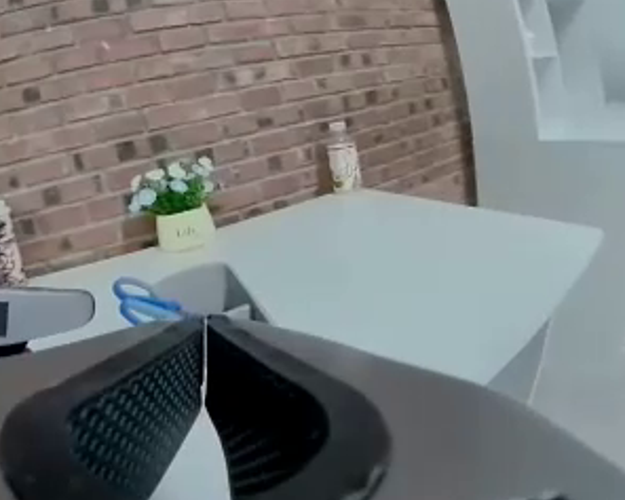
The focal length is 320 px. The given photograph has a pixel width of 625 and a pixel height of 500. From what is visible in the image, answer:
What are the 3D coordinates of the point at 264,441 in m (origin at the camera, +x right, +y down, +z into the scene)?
(-0.010, 0.054, 0.089)

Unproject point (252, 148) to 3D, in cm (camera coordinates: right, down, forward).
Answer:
(-14.0, -24.4, 74.7)

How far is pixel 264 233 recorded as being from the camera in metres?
0.66

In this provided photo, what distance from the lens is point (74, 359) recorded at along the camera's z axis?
0.229 feet

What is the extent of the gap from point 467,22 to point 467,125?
38.7cm

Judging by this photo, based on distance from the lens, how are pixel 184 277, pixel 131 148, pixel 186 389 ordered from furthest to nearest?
pixel 131 148 → pixel 184 277 → pixel 186 389

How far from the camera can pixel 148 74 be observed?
0.56m

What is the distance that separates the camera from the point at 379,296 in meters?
0.42

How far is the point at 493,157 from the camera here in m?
1.07

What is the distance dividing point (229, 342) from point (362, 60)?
96.3 cm

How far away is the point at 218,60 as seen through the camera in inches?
25.00

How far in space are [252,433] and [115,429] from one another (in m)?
0.04

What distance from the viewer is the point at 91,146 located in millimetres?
545

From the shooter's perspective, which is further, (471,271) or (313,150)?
(313,150)

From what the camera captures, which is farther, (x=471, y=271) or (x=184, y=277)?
(x=471, y=271)

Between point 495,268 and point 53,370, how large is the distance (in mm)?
462

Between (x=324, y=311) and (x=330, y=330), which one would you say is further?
(x=324, y=311)

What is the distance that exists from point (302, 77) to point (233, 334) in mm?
815

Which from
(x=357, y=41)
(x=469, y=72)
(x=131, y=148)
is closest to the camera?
(x=131, y=148)

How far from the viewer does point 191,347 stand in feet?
0.33

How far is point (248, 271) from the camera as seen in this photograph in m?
0.51

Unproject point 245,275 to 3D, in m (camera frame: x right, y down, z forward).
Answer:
(-0.100, 0.041, 0.501)

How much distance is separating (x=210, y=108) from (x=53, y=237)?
47.6cm
